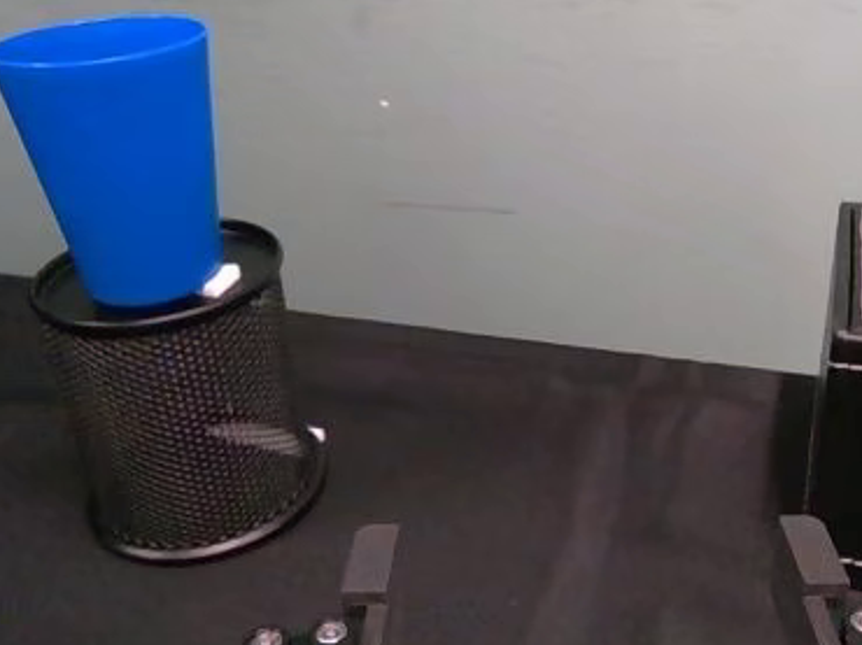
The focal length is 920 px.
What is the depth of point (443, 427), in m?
0.396
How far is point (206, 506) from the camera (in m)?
0.313
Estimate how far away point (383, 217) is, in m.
0.819
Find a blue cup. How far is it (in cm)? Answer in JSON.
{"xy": [106, 94], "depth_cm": 25.1}
